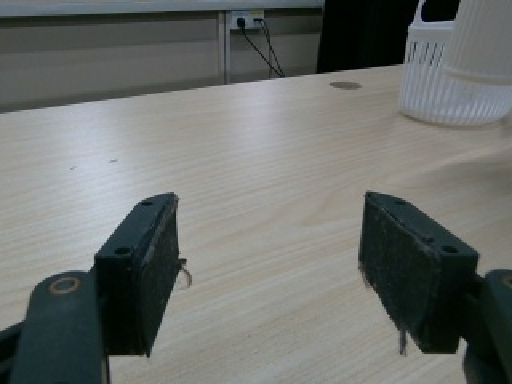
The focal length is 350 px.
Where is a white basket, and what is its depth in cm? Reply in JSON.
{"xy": [444, 100], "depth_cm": 36.8}
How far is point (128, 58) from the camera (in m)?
1.471
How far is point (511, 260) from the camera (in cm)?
19.6
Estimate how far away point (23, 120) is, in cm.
39.5
